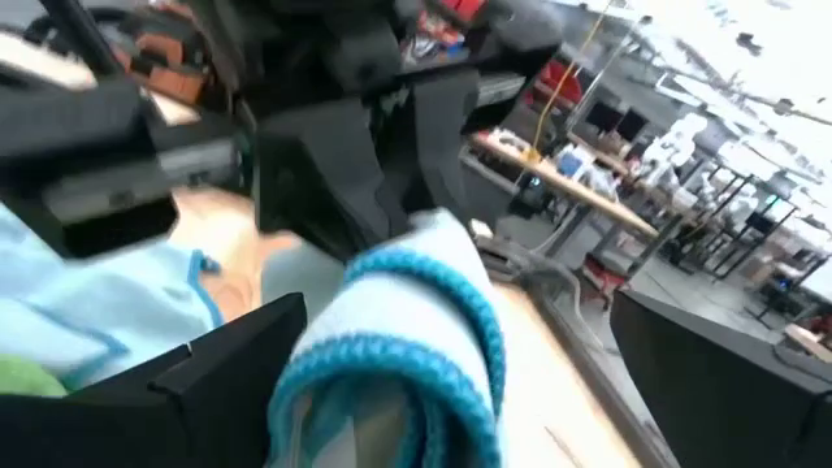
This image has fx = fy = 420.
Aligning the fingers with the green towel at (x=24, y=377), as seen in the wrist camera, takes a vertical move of 52 millimetres down.
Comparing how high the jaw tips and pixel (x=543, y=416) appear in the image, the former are higher.
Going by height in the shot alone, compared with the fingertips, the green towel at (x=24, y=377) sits lower.
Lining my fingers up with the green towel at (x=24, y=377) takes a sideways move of 163 millimetres to the left.
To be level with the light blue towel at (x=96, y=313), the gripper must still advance 112 millimetres.
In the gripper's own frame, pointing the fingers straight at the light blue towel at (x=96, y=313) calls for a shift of 196 millimetres to the left and 70 millimetres down.
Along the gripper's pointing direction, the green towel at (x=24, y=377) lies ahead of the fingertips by 36 millimetres.
